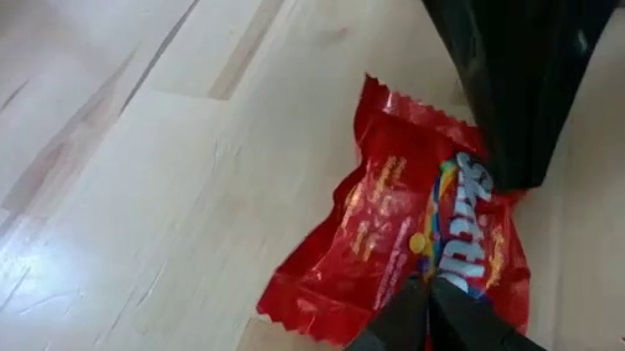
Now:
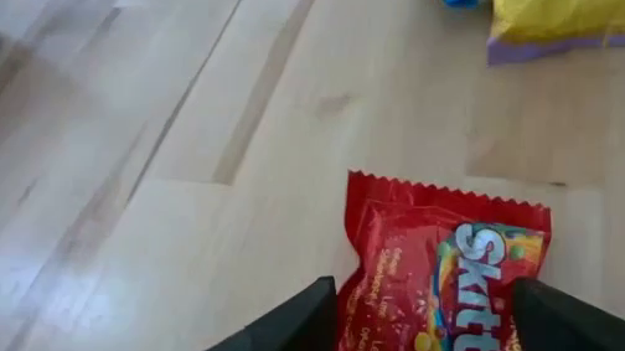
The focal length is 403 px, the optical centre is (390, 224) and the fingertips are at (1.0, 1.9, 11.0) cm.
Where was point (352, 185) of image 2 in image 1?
[367, 90]
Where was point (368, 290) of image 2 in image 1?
[371, 189]
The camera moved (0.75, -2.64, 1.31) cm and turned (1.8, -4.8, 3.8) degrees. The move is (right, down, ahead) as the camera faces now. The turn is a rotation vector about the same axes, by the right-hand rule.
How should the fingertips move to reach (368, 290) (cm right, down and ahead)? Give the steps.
In image 1: (371, 189)
Lens distortion: small
Without the rotation = (371, 189) rotated by (-1.8, 4.8, -3.8) degrees = (403, 202)
Parallax in y = 202 - 290 = -88 px
Pixels from centre = 202 - 224 = -22 px
Depth = (focal length · move down - pixels from centre · move ahead) / parallax = (403 · (-2.64) - (-22) · 1.31) / (-88) = (-1063.92 - (-28.82)) / (-88) = -1035.1 / (-88) = 11.8 cm
Right of the camera = (x - centre x) · depth / focal length = (368 - 390) · 11.8 / 403 = -0.6 cm
Down from the camera = (y - centre y) · depth / focal length = (290 - 224) · 11.8 / 403 = 1.9 cm
Offset = (right, down, depth) - fingertips = (-0.6, 1.9, 11.8) - (1.0, 1.9, 11.0) = (-1.6, 0.0, 0.8) cm
Between the fingers? maybe
